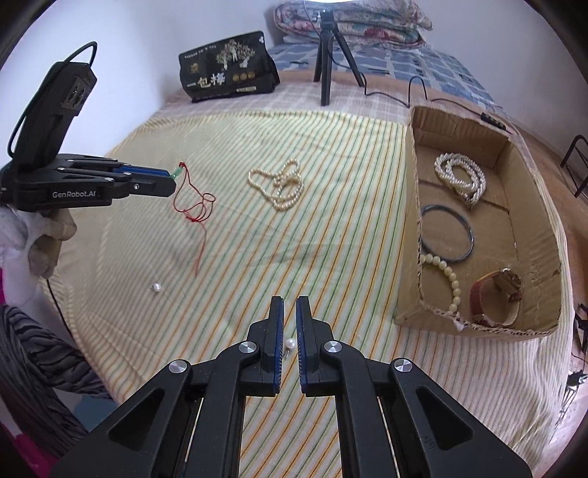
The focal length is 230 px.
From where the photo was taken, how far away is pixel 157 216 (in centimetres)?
26.5

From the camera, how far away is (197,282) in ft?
0.684

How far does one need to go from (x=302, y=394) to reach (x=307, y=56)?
2.992ft

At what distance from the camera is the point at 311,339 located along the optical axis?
0.084 m

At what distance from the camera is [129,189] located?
14.1cm

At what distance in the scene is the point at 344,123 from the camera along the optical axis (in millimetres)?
299

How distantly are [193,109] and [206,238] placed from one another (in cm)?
38.7

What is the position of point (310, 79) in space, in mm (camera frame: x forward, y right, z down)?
(427, 50, -386)

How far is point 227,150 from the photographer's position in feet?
1.007

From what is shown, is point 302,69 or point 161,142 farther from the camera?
point 302,69

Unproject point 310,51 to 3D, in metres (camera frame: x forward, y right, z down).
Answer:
(0.645, 0.084, -0.754)

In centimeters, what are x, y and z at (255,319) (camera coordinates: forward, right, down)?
(18.3, -2.9, 6.3)

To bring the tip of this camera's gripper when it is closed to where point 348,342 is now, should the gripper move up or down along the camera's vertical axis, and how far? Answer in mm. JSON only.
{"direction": "down", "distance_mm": 41}

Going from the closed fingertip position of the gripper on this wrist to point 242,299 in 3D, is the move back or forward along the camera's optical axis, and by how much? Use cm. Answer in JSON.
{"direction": "forward", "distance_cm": 6.4}

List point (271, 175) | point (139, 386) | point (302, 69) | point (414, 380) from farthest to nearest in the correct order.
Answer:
point (302, 69) → point (271, 175) → point (139, 386) → point (414, 380)

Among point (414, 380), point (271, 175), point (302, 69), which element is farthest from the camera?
point (302, 69)

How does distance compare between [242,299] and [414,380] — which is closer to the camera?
[414,380]

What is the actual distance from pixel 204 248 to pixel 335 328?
0.499 feet

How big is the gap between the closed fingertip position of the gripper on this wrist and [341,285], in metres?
0.071

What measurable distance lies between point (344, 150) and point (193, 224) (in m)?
0.208

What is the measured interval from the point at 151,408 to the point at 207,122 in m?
0.448

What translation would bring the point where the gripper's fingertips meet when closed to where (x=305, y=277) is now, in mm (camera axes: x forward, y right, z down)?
(67, 13, -8)

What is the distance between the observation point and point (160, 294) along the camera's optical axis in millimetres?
208

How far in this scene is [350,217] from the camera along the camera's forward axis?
217mm

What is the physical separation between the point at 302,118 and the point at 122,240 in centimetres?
33.0

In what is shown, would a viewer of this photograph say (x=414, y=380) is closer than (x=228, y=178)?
Yes

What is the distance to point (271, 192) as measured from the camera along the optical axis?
248 mm
